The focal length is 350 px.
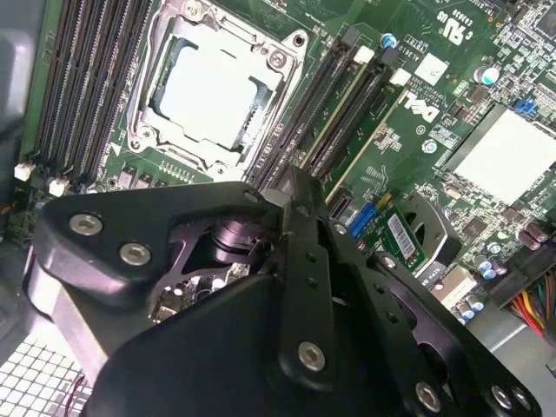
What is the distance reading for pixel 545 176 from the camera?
20.1cm

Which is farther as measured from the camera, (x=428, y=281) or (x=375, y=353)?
(x=428, y=281)

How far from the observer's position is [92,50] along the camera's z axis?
0.176 metres

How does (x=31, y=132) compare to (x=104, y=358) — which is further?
(x=31, y=132)

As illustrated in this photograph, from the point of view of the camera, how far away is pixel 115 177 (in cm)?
21.3

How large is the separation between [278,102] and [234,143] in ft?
0.109

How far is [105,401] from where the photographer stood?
4.9 centimetres

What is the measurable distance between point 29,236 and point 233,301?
0.230m

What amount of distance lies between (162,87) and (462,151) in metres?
0.168

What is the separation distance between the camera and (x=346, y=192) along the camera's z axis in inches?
8.11

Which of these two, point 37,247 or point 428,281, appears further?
point 428,281

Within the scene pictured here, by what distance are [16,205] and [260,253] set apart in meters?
0.200

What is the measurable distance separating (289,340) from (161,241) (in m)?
0.037

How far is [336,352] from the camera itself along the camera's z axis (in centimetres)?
6.9

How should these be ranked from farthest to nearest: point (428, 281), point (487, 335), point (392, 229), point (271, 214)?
point (487, 335) → point (392, 229) → point (428, 281) → point (271, 214)

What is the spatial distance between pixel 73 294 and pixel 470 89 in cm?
19.7

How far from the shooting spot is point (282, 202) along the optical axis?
0.138 meters

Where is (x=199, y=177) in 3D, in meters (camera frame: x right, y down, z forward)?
(-0.047, -0.017, 0.211)

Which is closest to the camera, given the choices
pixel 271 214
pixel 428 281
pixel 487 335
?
pixel 271 214

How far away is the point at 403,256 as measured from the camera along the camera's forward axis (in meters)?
0.161

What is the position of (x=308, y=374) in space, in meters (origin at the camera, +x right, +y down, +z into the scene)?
(0.006, 0.030, 0.061)

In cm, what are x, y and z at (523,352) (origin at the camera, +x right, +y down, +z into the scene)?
(15.5, 9.2, 21.4)

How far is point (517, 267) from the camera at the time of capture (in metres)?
0.220
